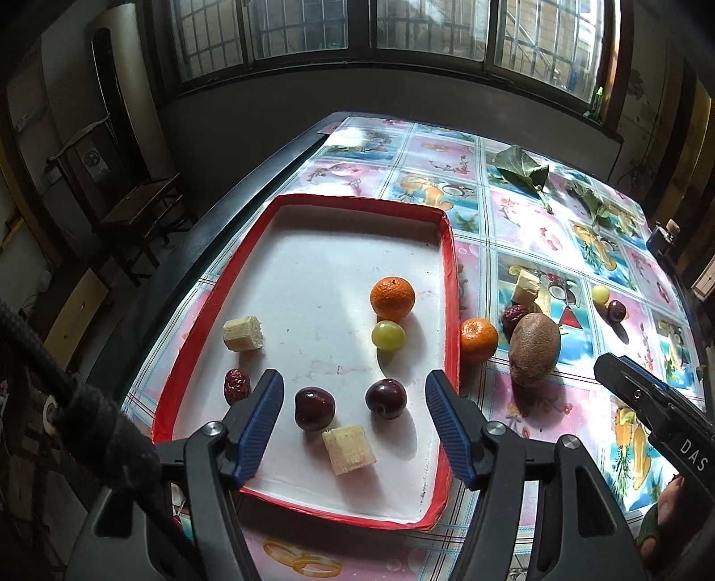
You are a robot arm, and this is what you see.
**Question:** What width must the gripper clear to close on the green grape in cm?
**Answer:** 2.5 cm

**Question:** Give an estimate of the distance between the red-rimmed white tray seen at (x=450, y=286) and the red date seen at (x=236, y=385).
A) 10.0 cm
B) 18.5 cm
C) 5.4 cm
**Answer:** B)

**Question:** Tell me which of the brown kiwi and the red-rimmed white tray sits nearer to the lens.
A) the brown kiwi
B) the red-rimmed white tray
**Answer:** A)

